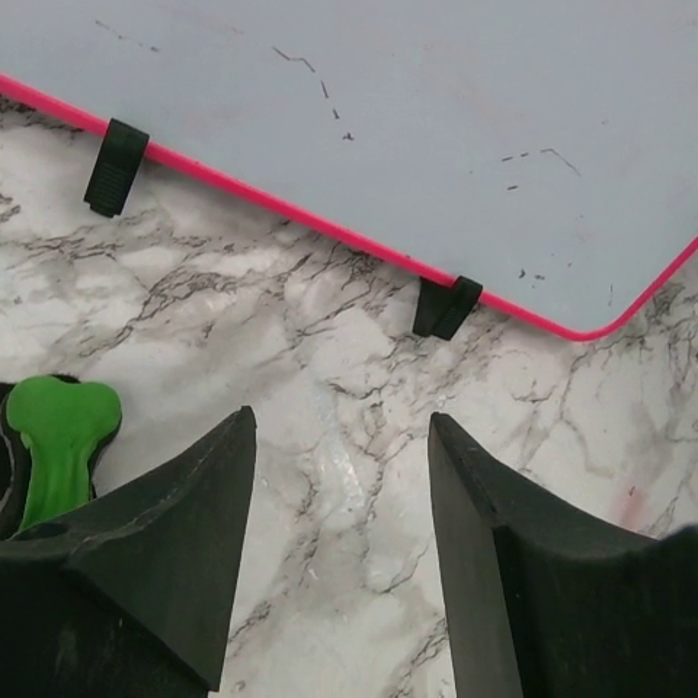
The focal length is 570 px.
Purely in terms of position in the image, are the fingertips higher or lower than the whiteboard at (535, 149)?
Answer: lower
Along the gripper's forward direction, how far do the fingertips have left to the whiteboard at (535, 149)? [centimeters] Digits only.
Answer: 13.2
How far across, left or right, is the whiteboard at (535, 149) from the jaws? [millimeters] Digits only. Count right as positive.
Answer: 75
